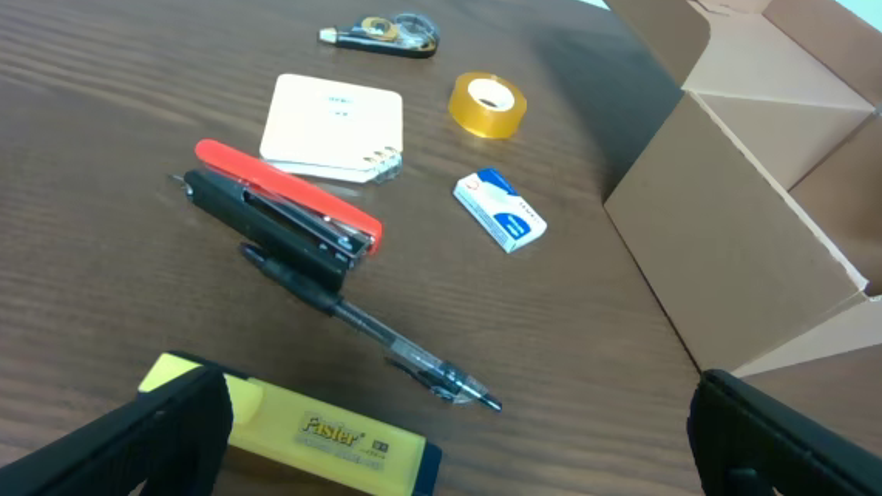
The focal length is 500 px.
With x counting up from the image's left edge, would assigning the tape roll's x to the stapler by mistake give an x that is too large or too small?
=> too large
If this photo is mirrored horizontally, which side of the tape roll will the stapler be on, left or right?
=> right
